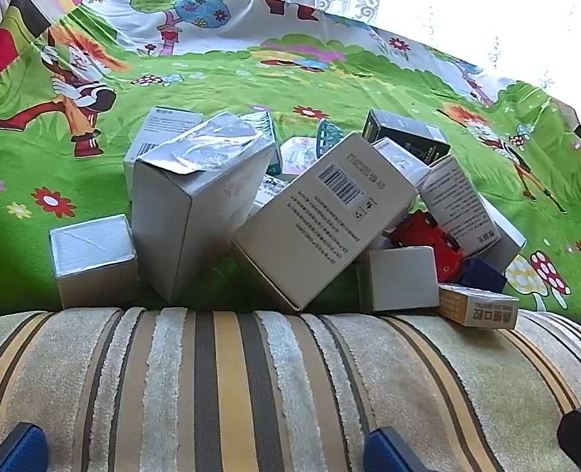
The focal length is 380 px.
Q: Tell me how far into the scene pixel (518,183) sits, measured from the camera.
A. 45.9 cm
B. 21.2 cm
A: A
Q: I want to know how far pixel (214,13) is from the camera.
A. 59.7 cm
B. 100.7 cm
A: A
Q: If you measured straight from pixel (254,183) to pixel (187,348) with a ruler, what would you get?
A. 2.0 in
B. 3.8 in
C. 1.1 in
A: B
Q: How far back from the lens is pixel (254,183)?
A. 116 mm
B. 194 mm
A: B
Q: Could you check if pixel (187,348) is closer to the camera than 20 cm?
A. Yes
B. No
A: A
